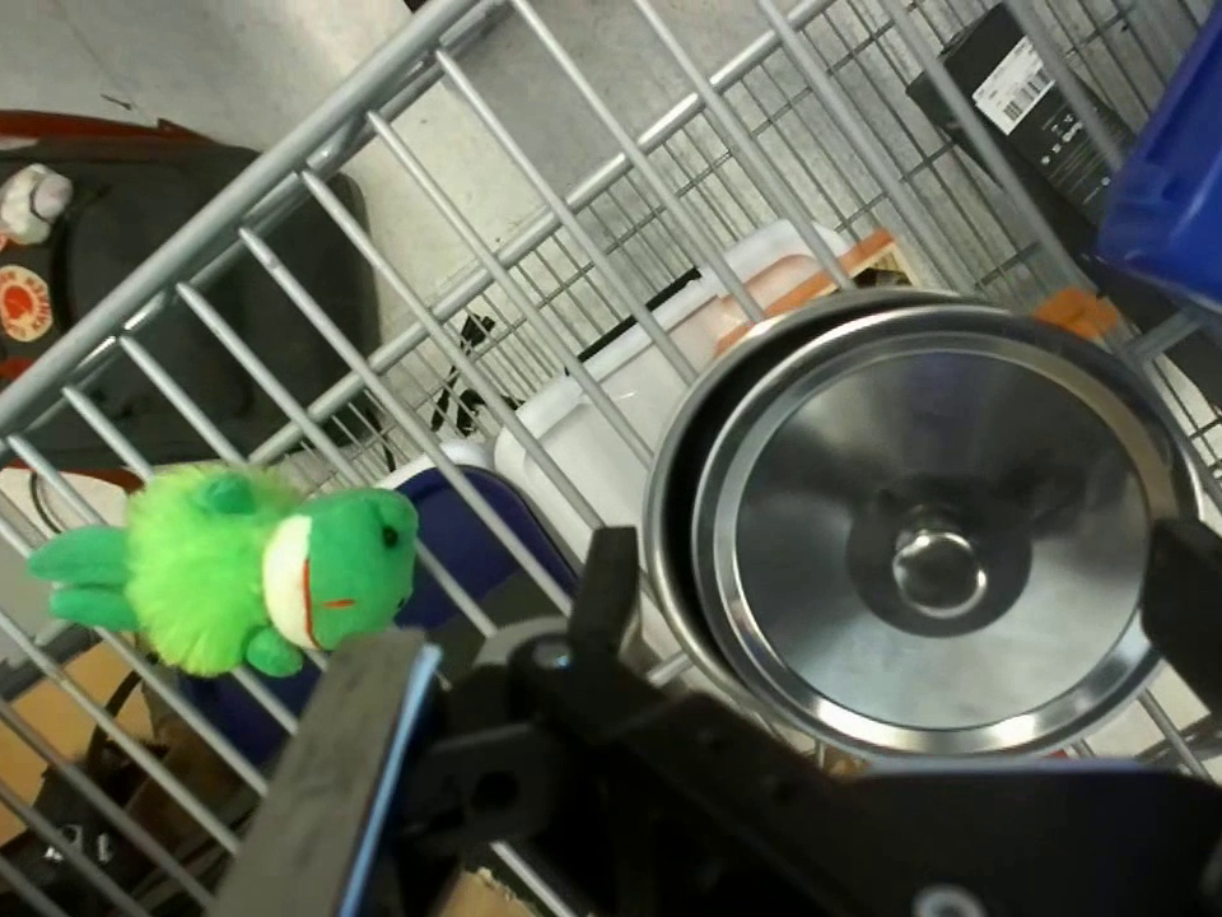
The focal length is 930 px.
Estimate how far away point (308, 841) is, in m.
0.09
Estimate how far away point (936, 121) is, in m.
0.74
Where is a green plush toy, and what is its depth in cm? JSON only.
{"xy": [220, 572], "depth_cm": 20.4}
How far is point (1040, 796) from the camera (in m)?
0.09
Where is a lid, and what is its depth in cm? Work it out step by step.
Position in the image: (831, 473)
Edge pixels: (840, 745), (998, 310)
Size in the image = sqrt((998 - 840)^2 + (745 - 310)^2) = 463 px
Real size ≈ 9.8 cm
Distance = focal length * real size / size in the image = 930 * 9.8 / 463 = 19.7 cm
